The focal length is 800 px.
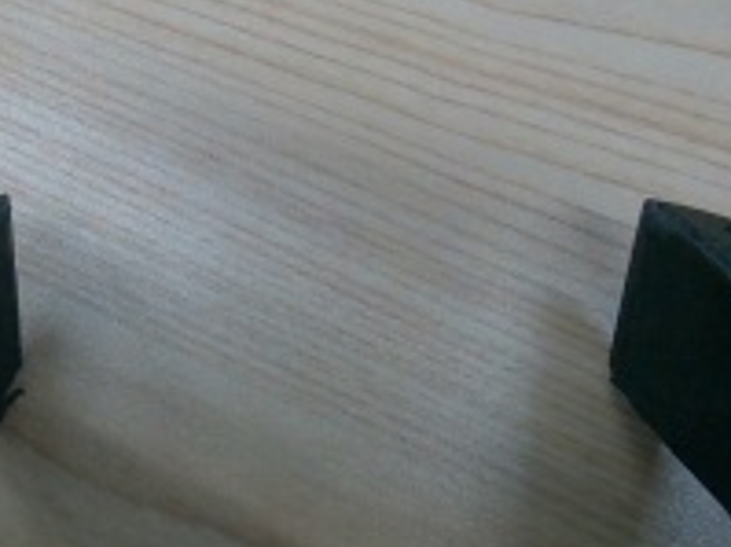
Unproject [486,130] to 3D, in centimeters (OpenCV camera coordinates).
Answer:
(1.8, -2.2, 12.2)

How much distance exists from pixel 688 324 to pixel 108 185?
7.5 centimetres

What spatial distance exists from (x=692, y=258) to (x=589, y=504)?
3.5 centimetres

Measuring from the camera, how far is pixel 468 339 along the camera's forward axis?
0.357 feet

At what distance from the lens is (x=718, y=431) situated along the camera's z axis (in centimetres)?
8.1

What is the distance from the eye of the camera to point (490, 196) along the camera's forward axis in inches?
4.63

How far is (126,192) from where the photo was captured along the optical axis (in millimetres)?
110

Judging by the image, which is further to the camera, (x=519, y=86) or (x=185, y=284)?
(x=519, y=86)

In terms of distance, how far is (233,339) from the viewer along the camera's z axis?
0.10 metres

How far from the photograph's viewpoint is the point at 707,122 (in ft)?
0.42

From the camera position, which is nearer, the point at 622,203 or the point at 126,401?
the point at 126,401

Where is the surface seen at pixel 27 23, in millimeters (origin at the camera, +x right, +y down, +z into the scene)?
(-54, -40, 119)

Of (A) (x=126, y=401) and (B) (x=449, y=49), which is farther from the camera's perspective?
(B) (x=449, y=49)

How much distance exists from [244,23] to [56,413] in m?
0.07

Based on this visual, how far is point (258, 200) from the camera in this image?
113 mm

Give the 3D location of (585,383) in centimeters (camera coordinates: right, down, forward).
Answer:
(2.7, 1.4, 10.9)

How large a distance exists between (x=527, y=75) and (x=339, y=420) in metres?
0.06

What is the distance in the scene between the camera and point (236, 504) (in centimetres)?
9.6

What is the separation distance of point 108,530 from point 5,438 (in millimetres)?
17

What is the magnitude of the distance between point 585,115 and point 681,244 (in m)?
0.04

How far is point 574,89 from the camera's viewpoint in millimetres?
127
